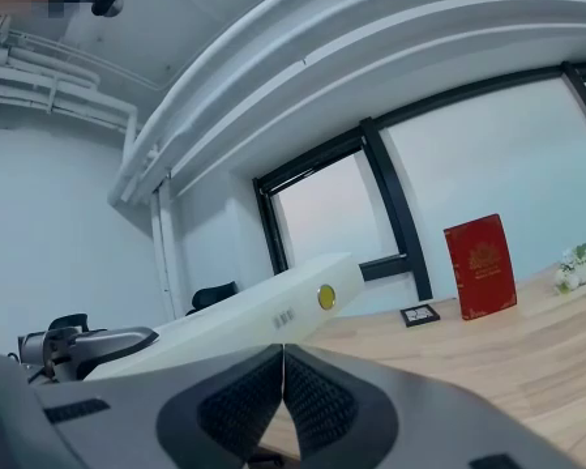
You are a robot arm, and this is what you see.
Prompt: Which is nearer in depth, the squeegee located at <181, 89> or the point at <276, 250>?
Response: I can't spot any squeegee.

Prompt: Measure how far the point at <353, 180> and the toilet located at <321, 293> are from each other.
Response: I don't see the toilet anywhere in the frame.

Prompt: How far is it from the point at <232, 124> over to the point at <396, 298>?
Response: It comes to 147.9 centimetres.

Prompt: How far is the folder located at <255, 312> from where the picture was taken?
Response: 16.8 centimetres.

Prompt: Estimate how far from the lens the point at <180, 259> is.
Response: 148.0 centimetres.

